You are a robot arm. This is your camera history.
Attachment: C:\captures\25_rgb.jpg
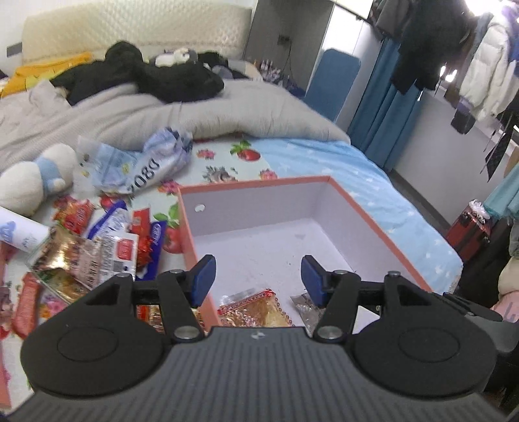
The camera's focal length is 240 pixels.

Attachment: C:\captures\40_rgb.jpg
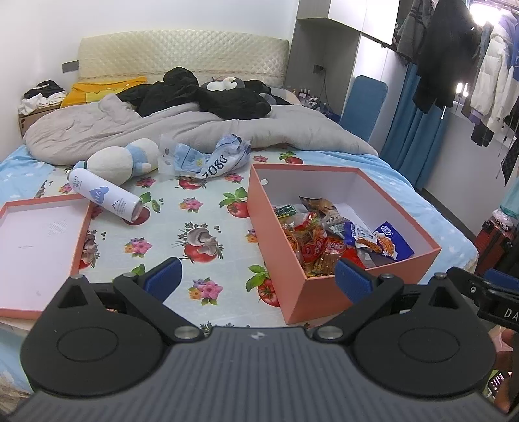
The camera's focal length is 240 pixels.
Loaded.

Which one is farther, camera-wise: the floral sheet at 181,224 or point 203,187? The more distant is point 203,187.
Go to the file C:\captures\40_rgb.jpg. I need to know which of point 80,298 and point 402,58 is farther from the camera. point 402,58
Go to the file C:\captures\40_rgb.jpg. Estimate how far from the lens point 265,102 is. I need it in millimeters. Point 265,102 sits about 1074 millimeters away.
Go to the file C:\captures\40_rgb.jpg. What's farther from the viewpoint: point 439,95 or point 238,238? Point 439,95 is deeper.
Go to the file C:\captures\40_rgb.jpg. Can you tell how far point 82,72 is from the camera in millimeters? Its depth is about 1330 millimeters.
